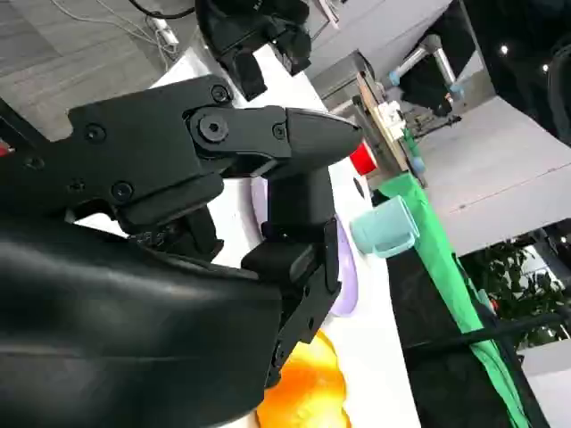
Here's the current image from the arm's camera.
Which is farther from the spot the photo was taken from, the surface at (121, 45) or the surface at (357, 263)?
The surface at (121, 45)
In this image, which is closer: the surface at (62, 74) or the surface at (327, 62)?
The surface at (62, 74)
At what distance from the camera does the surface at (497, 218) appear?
267 cm
